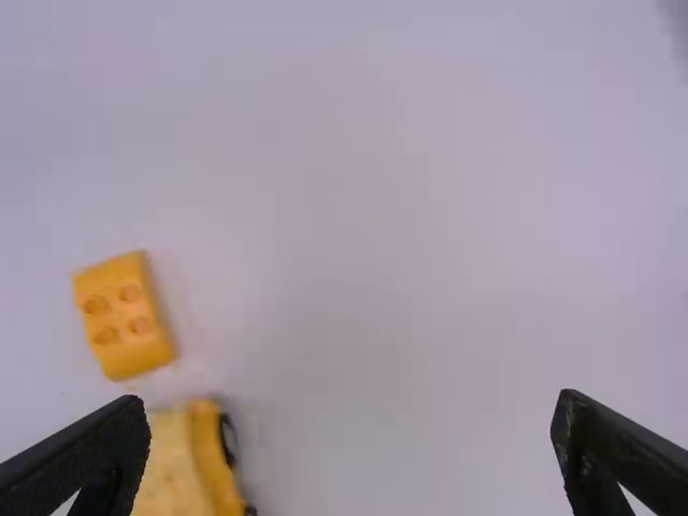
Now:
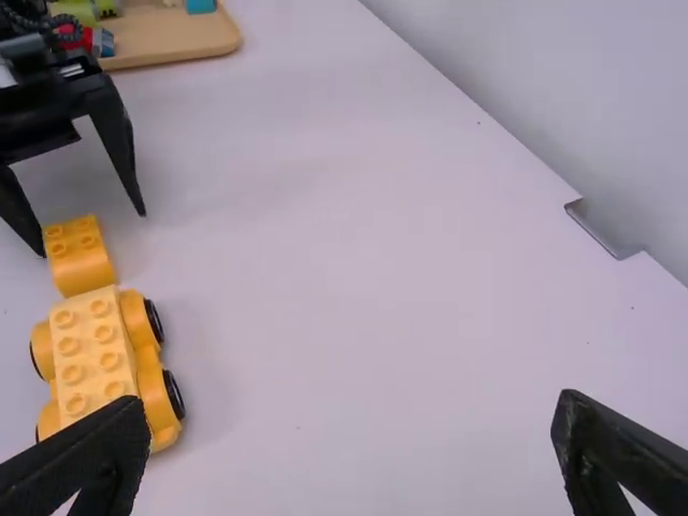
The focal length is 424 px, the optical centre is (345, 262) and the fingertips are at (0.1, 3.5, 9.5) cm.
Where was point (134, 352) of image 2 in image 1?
[209, 495]
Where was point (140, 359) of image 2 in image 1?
[215, 501]
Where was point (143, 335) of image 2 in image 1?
[218, 471]
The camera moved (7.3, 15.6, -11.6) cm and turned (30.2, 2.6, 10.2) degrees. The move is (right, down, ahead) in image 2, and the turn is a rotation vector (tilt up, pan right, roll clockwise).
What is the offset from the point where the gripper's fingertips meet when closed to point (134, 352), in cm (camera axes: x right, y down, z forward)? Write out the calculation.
Match in image 1: (209, 495)
Lens distortion: small
With the camera's turn undone = (209, 495) rotated by (-30.2, -2.6, -10.2) degrees = (184, 1032)
Parallax in y = 1032 - 352 = 680 px
Pixels from centre = 1032 - 262 = 770 px
Depth = (focal length * move down - pixels from centre * move ahead) / parallax = (424 * 15.6 - 770 * (-11.6)) / 680 = (6614.4 - (-8932)) / 680 = 15546.4 / 680 = 22.9 cm
Right of the camera = (x - centre x) * depth / focal length = (134 - 345) * 22.9 / 424 = -11.4 cm
Down from the camera = (y - centre y) * depth / focal length = (352 - 262) * 22.9 / 424 = 4.9 cm
From the fingertips = (right, down, depth) - fingertips = (-11.4, 4.9, 22.9) - (0.1, 3.5, 9.5) = (-11.5, 1.4, 13.4) cm
Between the fingers? no
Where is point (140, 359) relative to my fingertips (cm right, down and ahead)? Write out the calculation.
Match in image 1: (215, 501)
Lens distortion: small
With the camera's turn undone = (215, 501) rotated by (-30.2, -2.6, -10.2) degrees = (195, 1047)
Parallax in y = 1047 - 359 = 688 px
Pixels from centre = 1047 - 262 = 785 px
Depth = (focal length * move down - pixels from centre * move ahead) / parallax = (424 * 15.6 - 785 * (-11.6)) / 688 = (6614.4 - (-9106)) / 688 = 15720.4 / 688 = 22.8 cm
Right of the camera: about -11.2 cm
Down from the camera: about 5.3 cm
From the fingertips = (right, down, depth) - fingertips = (-11.2, 5.3, 22.8) - (0.1, 3.5, 9.5) = (-11.3, 1.8, 13.3) cm
Between the fingers? no
